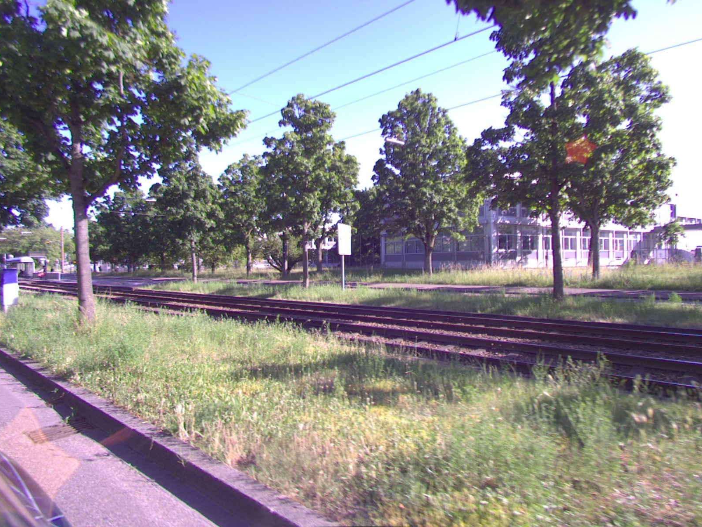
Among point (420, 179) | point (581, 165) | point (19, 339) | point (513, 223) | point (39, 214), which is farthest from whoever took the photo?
point (513, 223)

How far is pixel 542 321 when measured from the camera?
38.1ft

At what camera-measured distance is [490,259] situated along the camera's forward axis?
39.9 meters

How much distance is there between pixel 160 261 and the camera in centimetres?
6577

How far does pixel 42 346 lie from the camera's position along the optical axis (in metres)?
7.63

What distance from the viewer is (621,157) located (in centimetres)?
1159

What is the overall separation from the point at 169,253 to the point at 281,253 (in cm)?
2769

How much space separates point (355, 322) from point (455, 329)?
297 centimetres

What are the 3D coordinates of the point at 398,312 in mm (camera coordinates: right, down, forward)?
(1632, 1640, 14922)

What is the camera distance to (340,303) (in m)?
17.5

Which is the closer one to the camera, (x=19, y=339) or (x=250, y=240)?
(x=19, y=339)

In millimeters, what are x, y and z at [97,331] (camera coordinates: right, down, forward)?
(-4754, 1234, 8404)

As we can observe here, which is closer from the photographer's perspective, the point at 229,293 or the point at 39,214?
the point at 39,214

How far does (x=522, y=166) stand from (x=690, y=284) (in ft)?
44.9

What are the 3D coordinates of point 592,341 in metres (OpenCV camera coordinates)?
(4.92, 1.54, 8.73)

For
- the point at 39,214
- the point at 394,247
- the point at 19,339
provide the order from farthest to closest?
1. the point at 394,247
2. the point at 39,214
3. the point at 19,339

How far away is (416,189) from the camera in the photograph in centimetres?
2905

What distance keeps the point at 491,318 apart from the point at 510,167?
4752mm

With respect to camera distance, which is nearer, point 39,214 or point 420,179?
point 39,214

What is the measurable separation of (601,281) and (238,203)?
37.2 m

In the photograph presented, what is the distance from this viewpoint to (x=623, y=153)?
11412 millimetres

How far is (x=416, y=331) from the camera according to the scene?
9.69 metres

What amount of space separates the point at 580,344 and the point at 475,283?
64.2ft
